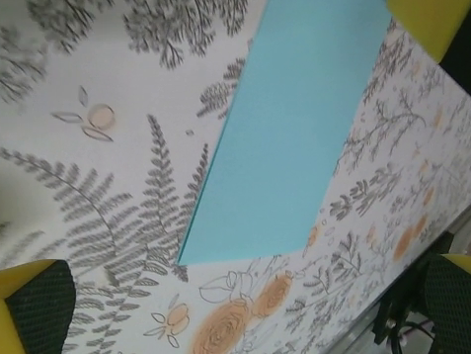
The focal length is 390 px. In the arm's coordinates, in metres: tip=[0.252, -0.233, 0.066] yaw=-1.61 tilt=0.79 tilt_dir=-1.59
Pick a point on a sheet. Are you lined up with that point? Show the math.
Sheet: pixel (308, 113)
Going straight down, the gripper lands at: (137, 193)
Gap right in the picture ~ 0.092 m
Gap up in the picture ~ 0.002 m
Picture right, in the arm's axes = (cos(yaw), sin(yaw)) = (cos(-1.61), sin(-1.61)) = (-0.039, -0.999)
Picture up, in the arm's axes = (-sin(yaw), cos(yaw)) = (0.999, -0.039)
Move = gap right * picture right + gap up * picture up = 0.092 * (-0.039, -0.999) + 0.002 * (0.999, -0.039) = (-0.002, -0.092) m
Target = tip + move = (0.252, -0.233) + (-0.002, -0.092) = (0.250, -0.325) m
Distance to move = sqrt((-0.002)**2 + (-0.092)**2) = 0.092 m
Lined up (within 0.02 m)? 0.092 >= 0.02, so no
